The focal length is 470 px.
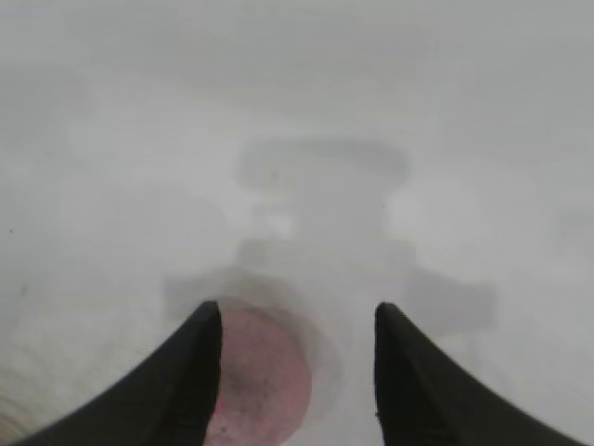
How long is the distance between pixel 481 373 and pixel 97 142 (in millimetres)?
213

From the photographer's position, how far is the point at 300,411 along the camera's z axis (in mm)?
226

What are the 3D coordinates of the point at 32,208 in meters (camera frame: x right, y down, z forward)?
(-0.131, -0.002, 0.236)

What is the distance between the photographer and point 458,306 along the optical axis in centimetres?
22.3

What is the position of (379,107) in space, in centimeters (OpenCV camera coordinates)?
(3.7, -4.9, 22.4)

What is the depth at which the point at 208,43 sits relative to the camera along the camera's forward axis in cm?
22.9

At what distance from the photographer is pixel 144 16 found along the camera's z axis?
23.1 centimetres

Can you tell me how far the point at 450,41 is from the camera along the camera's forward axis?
0.726 ft

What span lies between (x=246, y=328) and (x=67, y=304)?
3.55 inches

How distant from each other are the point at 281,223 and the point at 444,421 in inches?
6.28

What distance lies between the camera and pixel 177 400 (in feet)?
0.271

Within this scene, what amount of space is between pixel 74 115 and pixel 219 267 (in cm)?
10.2

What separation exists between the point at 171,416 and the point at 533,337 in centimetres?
19.3

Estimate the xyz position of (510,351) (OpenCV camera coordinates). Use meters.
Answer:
(0.097, 0.064, 0.222)

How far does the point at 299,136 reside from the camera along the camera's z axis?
0.226 m

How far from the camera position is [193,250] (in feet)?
0.756

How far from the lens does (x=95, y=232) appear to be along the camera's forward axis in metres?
0.234

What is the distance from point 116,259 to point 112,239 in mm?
10
